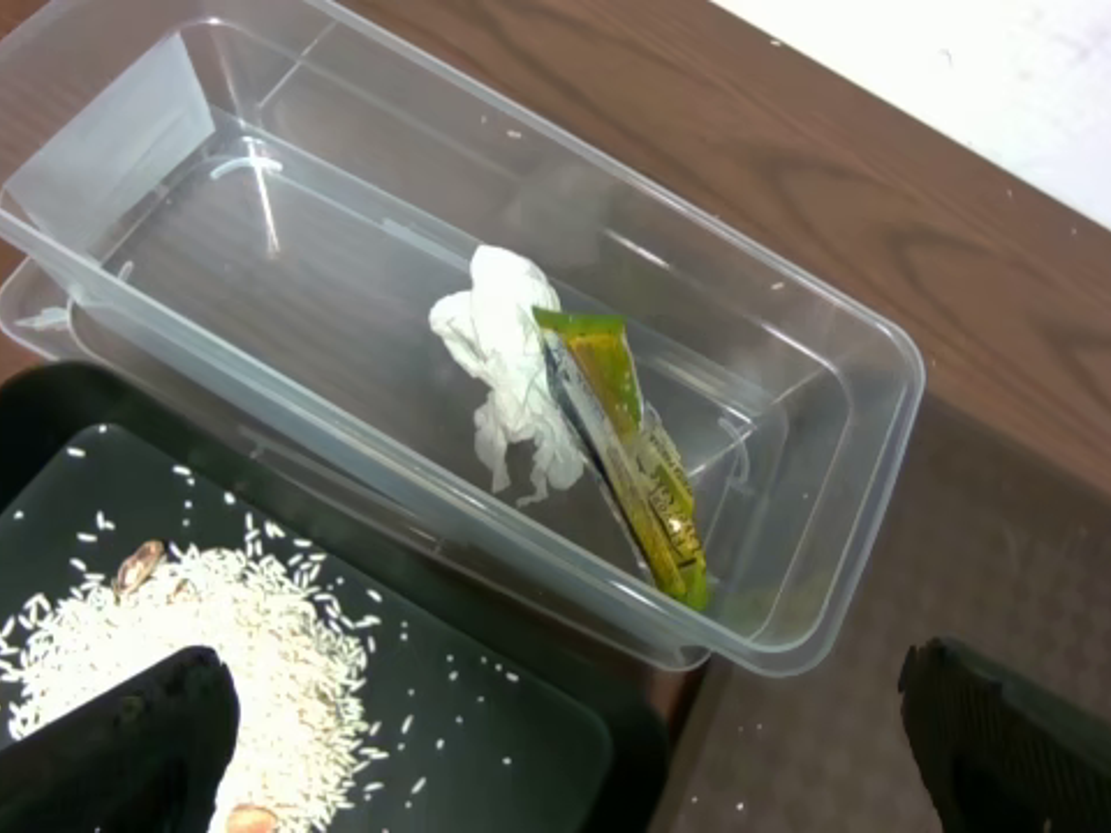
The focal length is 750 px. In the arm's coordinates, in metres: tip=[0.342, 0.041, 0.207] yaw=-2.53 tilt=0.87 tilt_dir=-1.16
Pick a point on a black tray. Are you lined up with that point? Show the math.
Black tray: at (565, 720)
Going straight down, the gripper lands at: (430, 710)
Gap right in the image ≈ 0.054 m
Gap up in the image ≈ -0.003 m
Image right, in the arm's axes = (cos(yaw), sin(yaw)) = (cos(-2.53), sin(-2.53)) = (-0.819, -0.574)
Image up, in the arm's axes = (-sin(yaw), cos(yaw)) = (0.574, -0.819)
Move = gap right × image right + gap up × image up = 0.054 × (-0.819, -0.574) + (-0.003) × (0.574, -0.819) = (-0.046, -0.029) m
New position = tip + move = (0.342, 0.041) + (-0.046, -0.029) = (0.296, 0.012) m
Distance to move = √((-0.046)² + (-0.029)²) = 0.054 m
Lined up (within 0.02 m)? 0.054 ≥ 0.02, so no
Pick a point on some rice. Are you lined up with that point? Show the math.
Rice: at (246, 614)
Going straight down, the gripper lands at: (430, 710)
Gap right in the image ≈ -0.072 m
Gap up in the image ≈ 0.033 m
Image right, in the arm's axes = (cos(yaw), sin(yaw)) = (cos(-2.53), sin(-2.53)) = (-0.819, -0.574)
Image up, in the arm's axes = (-sin(yaw), cos(yaw)) = (0.574, -0.819)
Move = gap right × image right + gap up × image up = -0.072 × (-0.819, -0.574) + 0.033 × (0.574, -0.819) = (0.078, 0.014) m
New position = tip + move = (0.342, 0.041) + (0.078, 0.014) = (0.420, 0.055) m
Distance to move = √(0.078² + 0.014²) = 0.079 m
Lined up (within 0.02 m)? 0.079 ≥ 0.02, so no
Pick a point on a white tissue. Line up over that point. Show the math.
White tissue: at (482, 325)
Going straight down, the gripper lands at: (430, 710)
Gap right in the image ≈ 0.008 m
Gap up in the image ≈ 0.148 m
Image right, in the arm's axes = (cos(yaw), sin(yaw)) = (cos(-2.53), sin(-2.53)) = (-0.819, -0.574)
Image up, in the arm's axes = (-sin(yaw), cos(yaw)) = (0.574, -0.819)
Move = gap right × image right + gap up × image up = 0.008 × (-0.819, -0.574) + 0.148 × (0.574, -0.819) = (0.078, -0.126) m
New position = tip + move = (0.342, 0.041) + (0.078, -0.126) = (0.420, -0.085) m
Distance to move = √(0.078² + (-0.126)²) = 0.148 m
Already lined up (within 0.02 m)? 0.148 ≥ 0.02, so no
